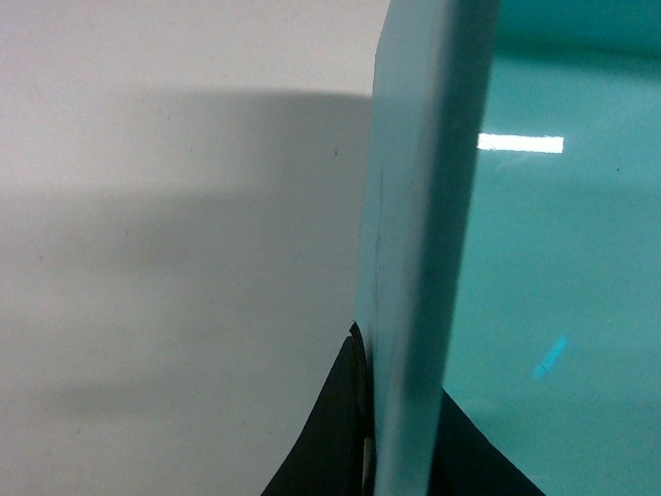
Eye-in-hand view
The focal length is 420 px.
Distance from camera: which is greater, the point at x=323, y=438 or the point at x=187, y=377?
the point at x=187, y=377
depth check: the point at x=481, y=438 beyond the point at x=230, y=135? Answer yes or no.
no
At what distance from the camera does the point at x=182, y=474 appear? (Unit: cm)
18.4 cm
